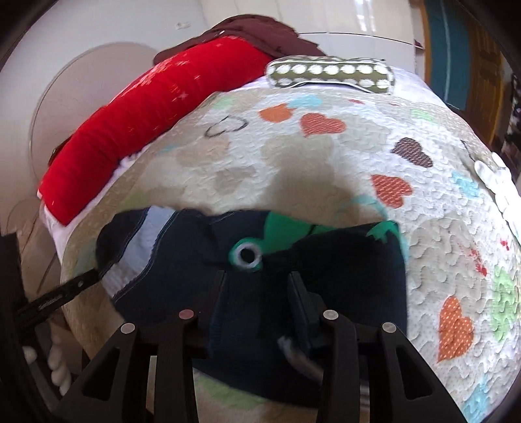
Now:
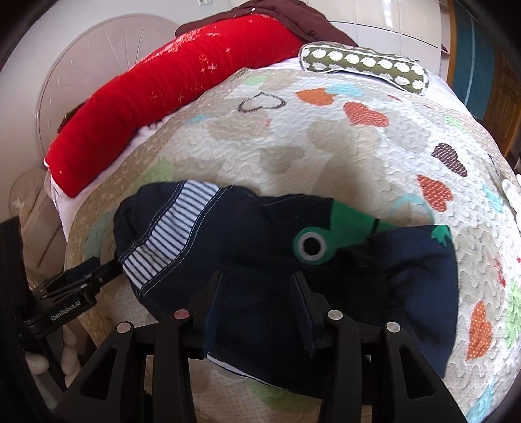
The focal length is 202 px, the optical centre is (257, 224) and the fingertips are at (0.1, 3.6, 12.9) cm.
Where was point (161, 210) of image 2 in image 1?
[130, 234]
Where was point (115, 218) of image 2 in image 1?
[97, 243]
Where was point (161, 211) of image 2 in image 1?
[130, 234]
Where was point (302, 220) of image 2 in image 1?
[239, 233]
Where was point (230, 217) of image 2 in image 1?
[180, 236]
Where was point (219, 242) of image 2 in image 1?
[172, 257]
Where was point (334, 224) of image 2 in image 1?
[268, 233]
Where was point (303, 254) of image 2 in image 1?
[241, 263]
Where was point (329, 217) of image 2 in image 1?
[263, 228]
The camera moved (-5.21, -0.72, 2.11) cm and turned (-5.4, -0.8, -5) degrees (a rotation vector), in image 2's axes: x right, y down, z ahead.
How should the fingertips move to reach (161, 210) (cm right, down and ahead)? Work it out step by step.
Match in image 1: (130, 234)
Lens distortion: too large to triangulate
Estimated depth ≈ 19.1 cm
Right of the camera ≈ -9.9 cm
Down from the camera ≈ -1.4 cm
From the fingertips = (right, down, depth) − fingertips = (-9.9, -1.4, 19.1) − (0.1, 3.6, 12.9) = (-10.0, -5.0, 6.2) cm
Would closing now pinch that exact spot? no
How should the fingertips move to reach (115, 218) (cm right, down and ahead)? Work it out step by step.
Match in image 1: (97, 243)
Lens distortion: too large to triangulate
Estimated depth ≈ 19.6 cm
Right of the camera ≈ -16.9 cm
Down from the camera ≈ -0.7 cm
From the fingertips = (right, down, depth) − fingertips = (-16.9, -0.7, 19.6) − (0.1, 3.6, 12.9) = (-17.0, -4.3, 6.7) cm
Would closing now pinch that exact spot? no
